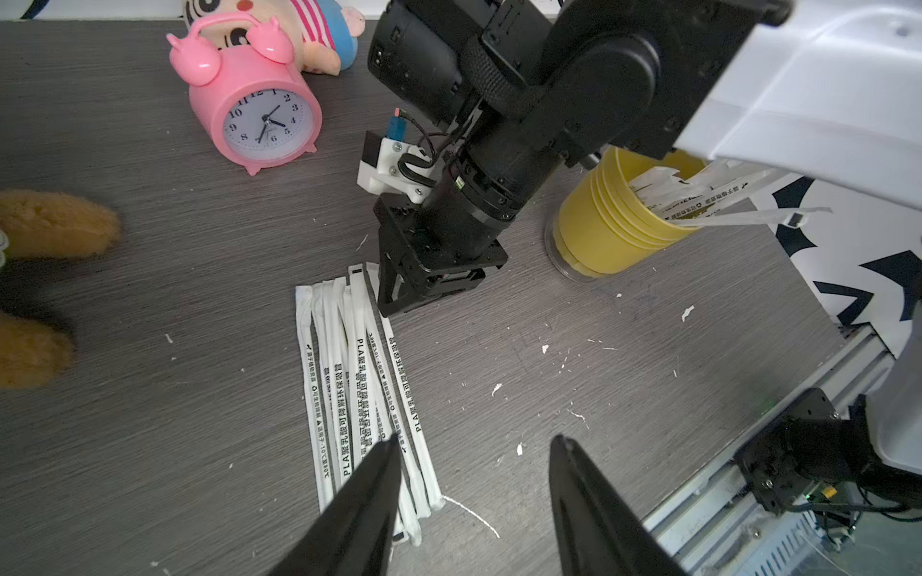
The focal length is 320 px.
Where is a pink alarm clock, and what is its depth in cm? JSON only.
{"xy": [251, 97], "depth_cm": 29.1}
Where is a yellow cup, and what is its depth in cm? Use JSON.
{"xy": [603, 233], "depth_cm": 32.9}
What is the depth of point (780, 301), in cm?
52.0
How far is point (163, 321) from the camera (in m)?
0.287
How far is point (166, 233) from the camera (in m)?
0.311
